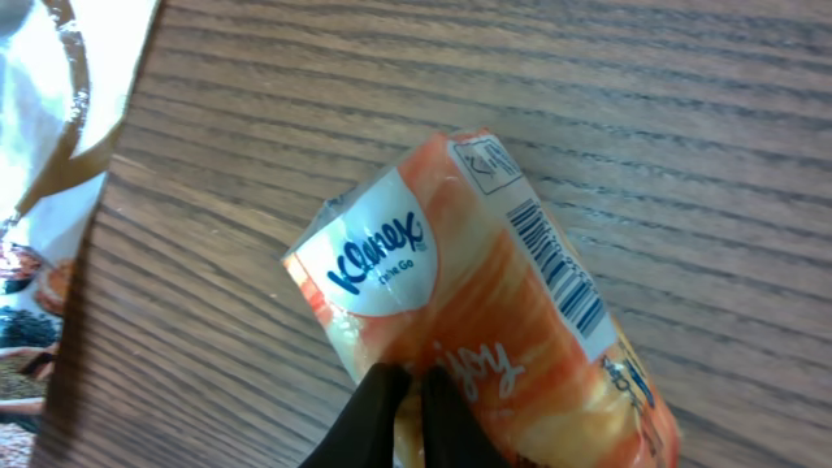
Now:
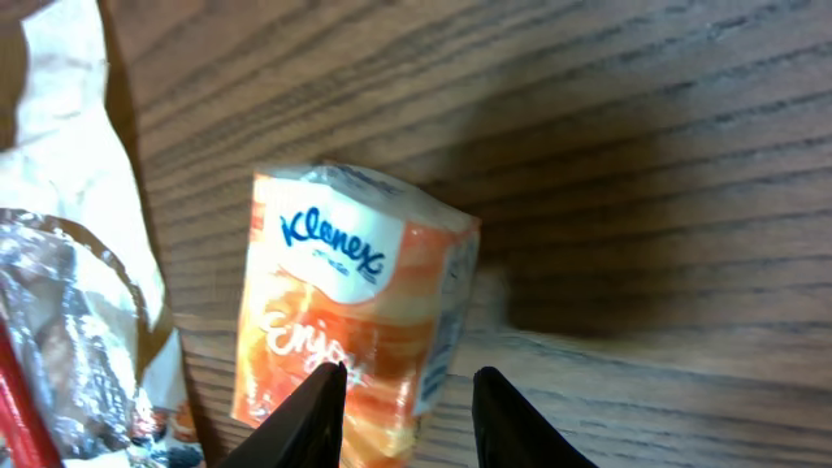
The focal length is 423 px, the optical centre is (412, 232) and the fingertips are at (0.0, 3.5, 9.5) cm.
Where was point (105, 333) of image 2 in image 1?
[12, 128]
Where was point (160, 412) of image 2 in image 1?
[33, 258]
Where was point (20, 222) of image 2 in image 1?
out of view
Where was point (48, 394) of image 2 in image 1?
out of view
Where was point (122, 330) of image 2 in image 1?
[37, 138]
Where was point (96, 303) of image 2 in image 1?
[19, 87]
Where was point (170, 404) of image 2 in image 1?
[51, 256]
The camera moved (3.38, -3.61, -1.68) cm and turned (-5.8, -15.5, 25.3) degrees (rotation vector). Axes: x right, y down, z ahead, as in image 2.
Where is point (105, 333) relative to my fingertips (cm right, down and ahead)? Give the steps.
Same point in image 1: (12, 128)
Lens distortion: small
With the camera's turn undone = (12, 128) rotated by (5.8, 15.5, -25.3) degrees = (171, 235)
Parallax in y = 235 − 333 = -98 px
Pixels from centre = 235 − 232 = 3 px
Depth = (focal length × move down − pixels from centre × move ahead) / parallax = (423 × (-3.61) − 3 × (-1.68)) / (-98) = (-1527.03 − (-5.04)) / (-98) = -1521.99 / (-98) = 15.5 cm
Right of the camera ≈ -11.4 cm
Down from the camera ≈ 3.8 cm
From the fingertips = (right, down, depth) − fingertips = (-11.4, 3.8, 15.5) − (0.0, 3.5, 9.5) = (-11.4, 0.3, 6.0) cm
Between the fingers? no
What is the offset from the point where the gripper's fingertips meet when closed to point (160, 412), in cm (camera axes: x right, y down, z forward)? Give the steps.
Same point in image 1: (33, 258)
Lens distortion: small
With the camera's turn undone = (33, 258) rotated by (5.8, 15.5, -25.3) degrees = (232, 325)
Parallax in y = 325 − 412 = -87 px
Pixels from centre = 325 − 232 = 93 px
Depth = (focal length × move down − pixels from centre × move ahead) / parallax = (423 × (-3.61) − 93 × (-1.68)) / (-87) = (-1527.03 − (-156.24)) / (-87) = -1370.79 / (-87) = 15.8 cm
Right of the camera ≈ -9.6 cm
Down from the camera ≈ 6.8 cm
From the fingertips = (right, down, depth) − fingertips = (-9.6, 6.8, 15.8) − (0.0, 3.5, 9.5) = (-9.6, 3.3, 6.3) cm
Between the fingers? no
